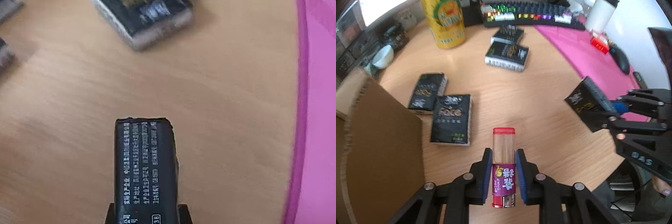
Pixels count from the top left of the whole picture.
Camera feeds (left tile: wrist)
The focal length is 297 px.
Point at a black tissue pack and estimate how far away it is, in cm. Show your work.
Location: (145, 212)
Edge pixels: (114, 214), (178, 212)
Span in the image = sqrt((178 - 114)^2 + (214 - 212)^2) = 64 px
Physical span ≈ 2.1 cm
Depth = focal length * physical span / span in the image = 297 * 2.1 / 64 = 9.7 cm
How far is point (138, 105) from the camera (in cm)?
18.4
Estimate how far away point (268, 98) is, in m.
0.177
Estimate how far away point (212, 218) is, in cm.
15.5
